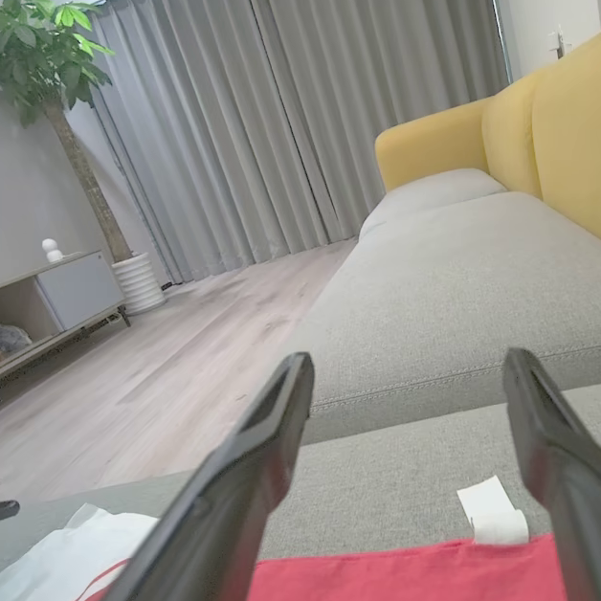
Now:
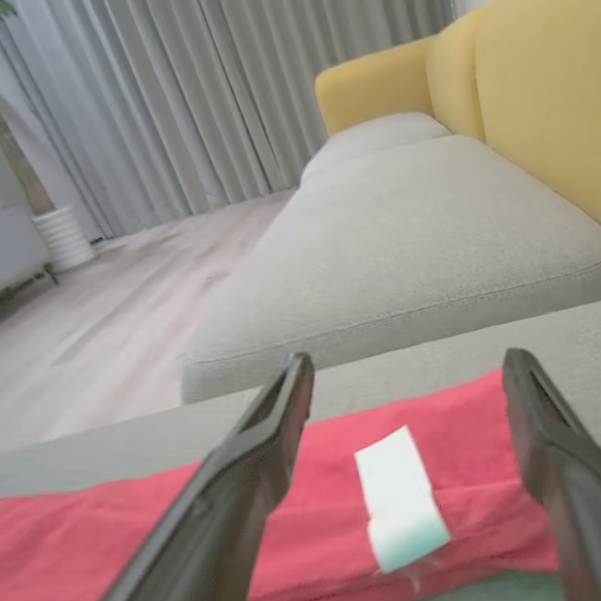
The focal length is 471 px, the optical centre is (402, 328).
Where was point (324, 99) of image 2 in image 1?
[383, 156]
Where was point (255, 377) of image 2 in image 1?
[318, 431]
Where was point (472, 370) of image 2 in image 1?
hidden
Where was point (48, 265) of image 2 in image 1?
[121, 307]
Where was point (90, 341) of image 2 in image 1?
[155, 381]
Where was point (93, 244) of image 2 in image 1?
[163, 289]
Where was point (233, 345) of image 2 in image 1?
hidden
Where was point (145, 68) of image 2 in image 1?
[221, 130]
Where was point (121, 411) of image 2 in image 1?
[179, 451]
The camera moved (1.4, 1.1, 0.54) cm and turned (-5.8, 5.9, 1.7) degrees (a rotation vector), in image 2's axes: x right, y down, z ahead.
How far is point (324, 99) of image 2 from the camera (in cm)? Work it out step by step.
Same point in image 1: (383, 156)
Lens distortion: small
Corrected for the turn = (383, 156) rotated by (5.8, -5.9, -1.7) degrees = (326, 99)
Shift in x = 326 - 324 = 2 px, too small to triangulate
Estimated depth ≈ 253.5 cm
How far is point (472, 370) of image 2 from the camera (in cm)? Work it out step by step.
Same point in image 1: hidden, so can't triangulate
Estimated depth ≈ 30.9 cm
